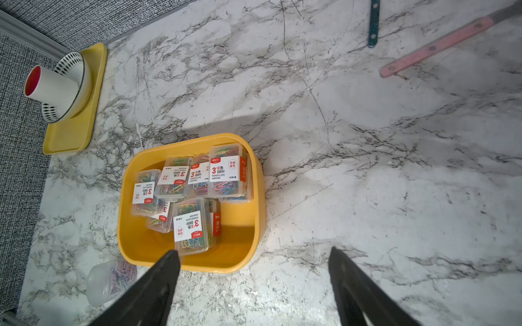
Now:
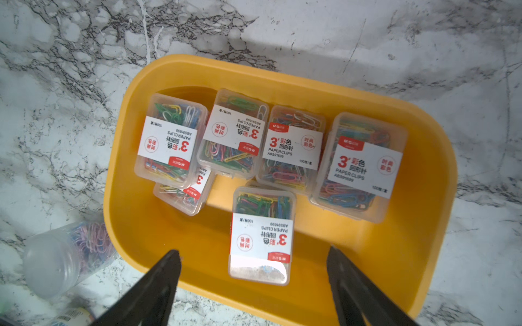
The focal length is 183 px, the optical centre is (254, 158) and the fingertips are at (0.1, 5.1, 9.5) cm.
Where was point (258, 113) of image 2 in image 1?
[188, 163]
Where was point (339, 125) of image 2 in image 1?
[213, 154]
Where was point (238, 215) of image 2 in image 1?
[175, 217]
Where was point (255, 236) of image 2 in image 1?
[184, 226]
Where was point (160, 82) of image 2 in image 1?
[139, 166]
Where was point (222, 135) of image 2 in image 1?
[166, 179]
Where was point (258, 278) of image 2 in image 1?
[193, 251]
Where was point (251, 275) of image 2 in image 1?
[189, 251]
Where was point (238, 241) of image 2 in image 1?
[177, 232]
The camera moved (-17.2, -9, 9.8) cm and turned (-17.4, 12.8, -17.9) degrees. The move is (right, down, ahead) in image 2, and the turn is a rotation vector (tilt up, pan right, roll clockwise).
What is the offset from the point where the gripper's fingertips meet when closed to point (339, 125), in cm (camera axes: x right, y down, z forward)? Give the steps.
Match in image 1: (213, 154)
Lens distortion: small
With the camera's turn undone = (213, 154) rotated by (17.4, -12.8, 17.9) degrees = (176, 72)
Disparity in x = 176 - 339 = -163 px
Pixels from centre = 176 - 254 = -78 px
Depth = (focal length * move right - pixels from centre * move ahead) / disparity = (183 * (-17.2) - (-78) * 9.8) / (-163) = (-3147.6 - (-764.4)) / (-163) = -2383.2 / (-163) = 14.6 cm
Right of the camera: about 6.9 cm
Down from the camera: about -2.5 cm
Offset = (right, down, depth) - fingertips = (6.9, -2.5, 14.6) - (0.1, 5.1, 9.5) = (6.8, -7.6, 5.1) cm
Is that point where the fingertips would close? no
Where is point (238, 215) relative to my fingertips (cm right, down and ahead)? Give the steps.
Match in image 1: (175, 217)
Lens distortion: small
With the camera's turn undone = (175, 217) rotated by (17.4, -12.8, 17.9) degrees = (117, 128)
Disparity in x = 117 - 238 = -121 px
Pixels from centre = 117 - 254 = -137 px
Depth = (focal length * move right - pixels from centre * move ahead) / disparity = (183 * (-17.2) - (-137) * 9.8) / (-121) = (-3147.6 - (-1342.6)) / (-121) = -1805 / (-121) = 14.9 cm
Right of the camera: about -1.3 cm
Down from the camera: about 4.4 cm
Offset = (right, down, depth) - fingertips = (-1.3, 4.4, 14.9) - (0.1, 5.1, 9.5) = (-1.4, -0.7, 5.4) cm
Is that point where the fingertips would close? no
